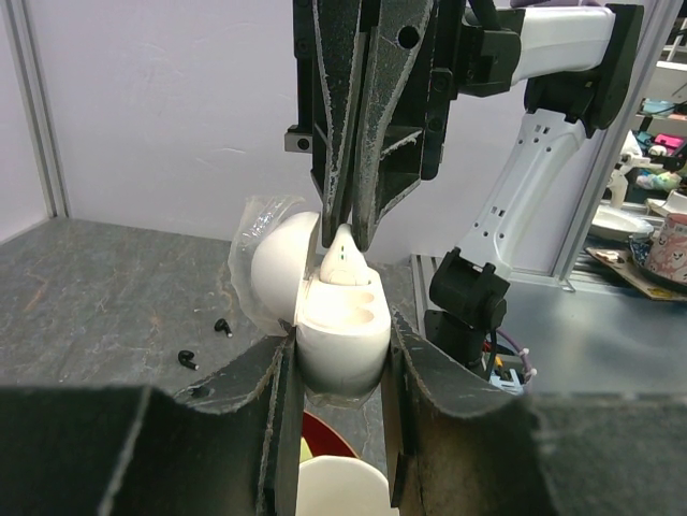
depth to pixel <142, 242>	77 centimeters.
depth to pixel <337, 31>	16 centimeters.
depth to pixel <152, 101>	75 centimeters.
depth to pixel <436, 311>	66 centimeters.
